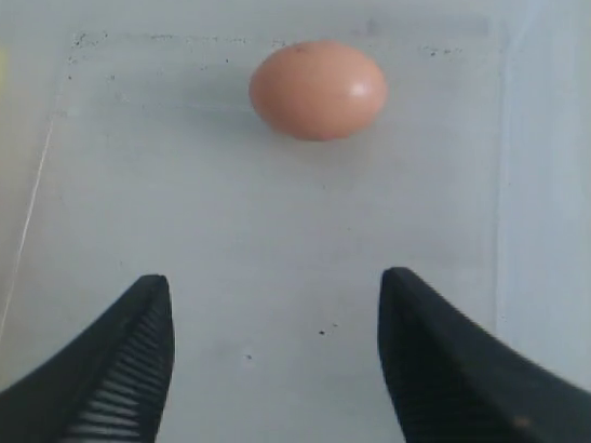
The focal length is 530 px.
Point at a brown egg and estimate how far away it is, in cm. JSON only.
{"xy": [316, 91], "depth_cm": 20.7}
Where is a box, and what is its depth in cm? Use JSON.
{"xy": [133, 164], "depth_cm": 26.7}
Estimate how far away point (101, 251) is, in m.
0.259
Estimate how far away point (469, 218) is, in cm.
23.3
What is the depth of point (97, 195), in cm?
26.6
